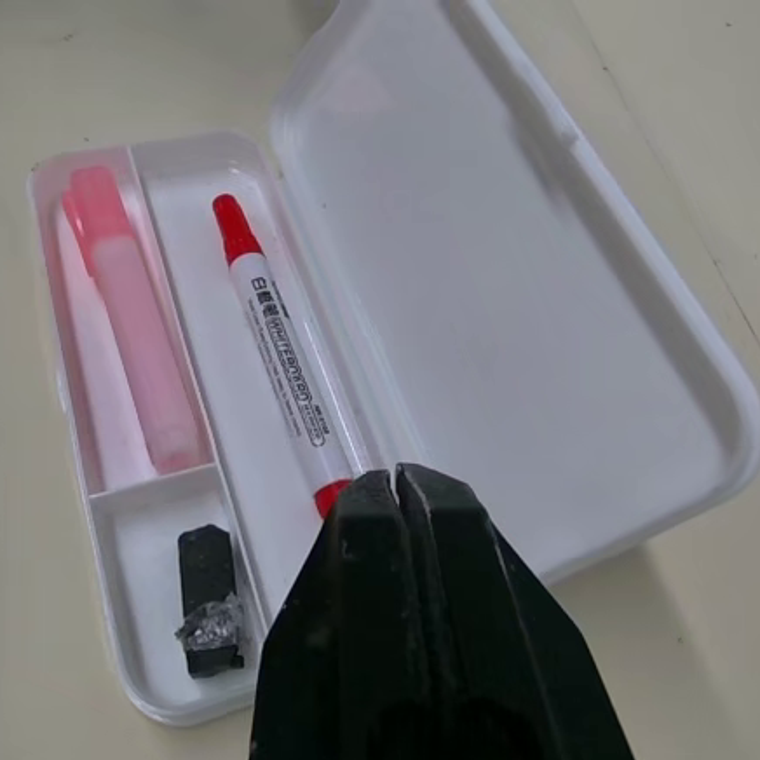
Question: Which image half, right or left, should the arm drop a lid in so it is on the other side from the lid?
1) right 2) left
Answer: 2)

Question: Which direction of camera yaw, right or left, would bring the lid closer to the middle of the image?
1) right 2) left
Answer: 1)

